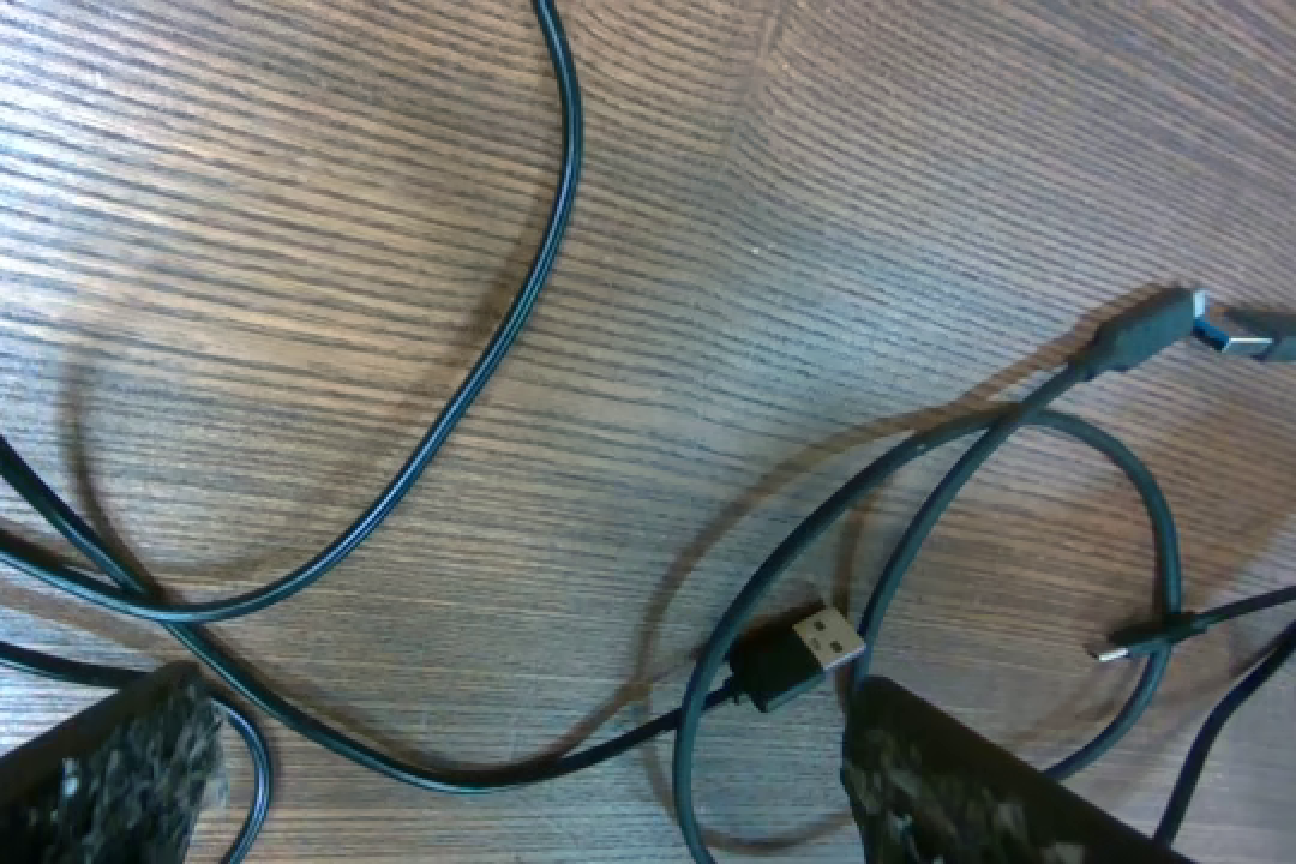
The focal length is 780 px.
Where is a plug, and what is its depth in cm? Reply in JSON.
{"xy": [786, 658], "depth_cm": 17.2}
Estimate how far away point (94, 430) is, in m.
0.12
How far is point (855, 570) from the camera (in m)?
0.18
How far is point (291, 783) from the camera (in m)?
0.15
